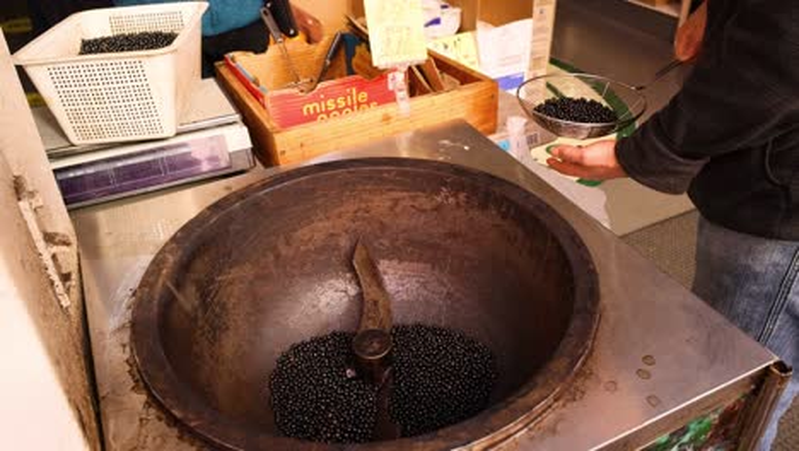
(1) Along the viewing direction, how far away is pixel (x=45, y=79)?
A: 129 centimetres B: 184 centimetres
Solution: A: 129 centimetres
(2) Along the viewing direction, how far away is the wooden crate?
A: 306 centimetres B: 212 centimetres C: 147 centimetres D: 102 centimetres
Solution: C: 147 centimetres
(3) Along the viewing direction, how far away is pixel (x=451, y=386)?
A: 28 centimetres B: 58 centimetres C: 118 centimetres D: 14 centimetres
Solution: C: 118 centimetres
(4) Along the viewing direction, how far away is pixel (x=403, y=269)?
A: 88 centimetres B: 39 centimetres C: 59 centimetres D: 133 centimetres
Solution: D: 133 centimetres
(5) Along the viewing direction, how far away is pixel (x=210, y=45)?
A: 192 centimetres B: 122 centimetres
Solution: A: 192 centimetres
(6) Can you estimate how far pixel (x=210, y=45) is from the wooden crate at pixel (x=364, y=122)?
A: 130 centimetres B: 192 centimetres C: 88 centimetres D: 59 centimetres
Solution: D: 59 centimetres
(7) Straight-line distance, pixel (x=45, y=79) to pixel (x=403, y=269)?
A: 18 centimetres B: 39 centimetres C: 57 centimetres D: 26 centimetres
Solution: C: 57 centimetres
